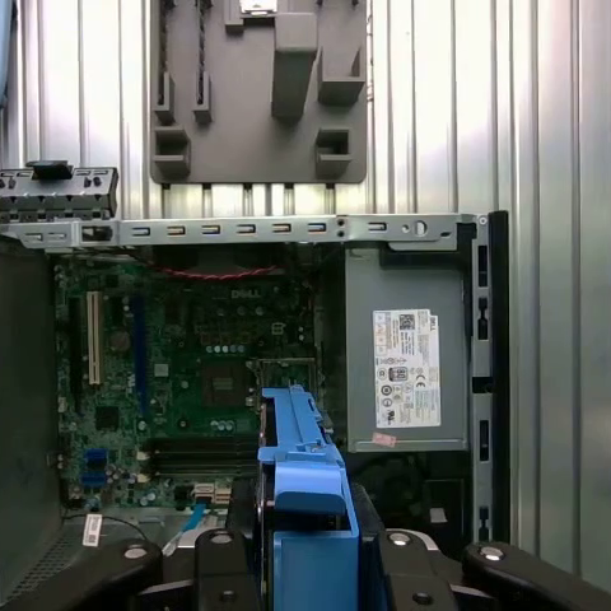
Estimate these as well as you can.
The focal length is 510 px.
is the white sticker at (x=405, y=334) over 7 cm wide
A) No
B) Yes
A) No
